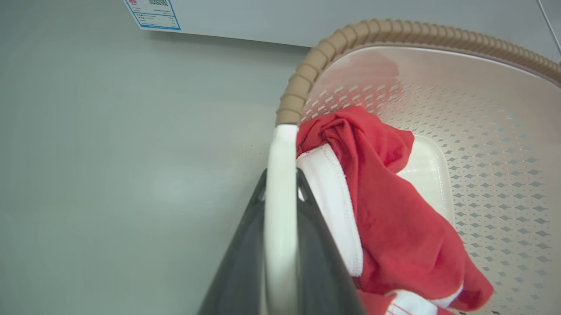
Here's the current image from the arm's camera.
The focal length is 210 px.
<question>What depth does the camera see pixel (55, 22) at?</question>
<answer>28.2 cm</answer>
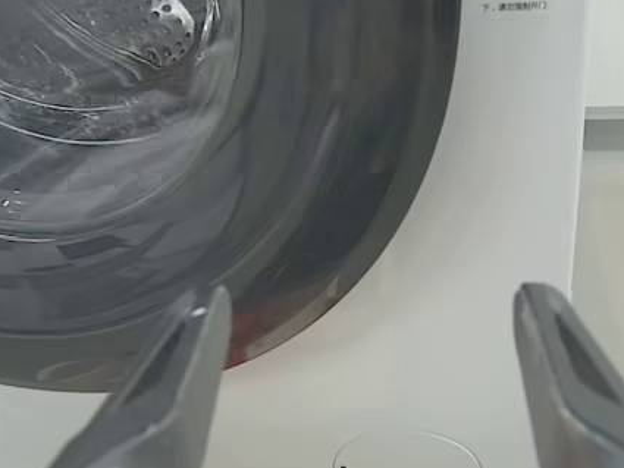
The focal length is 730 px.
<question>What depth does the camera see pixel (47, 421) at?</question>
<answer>52.3 cm</answer>
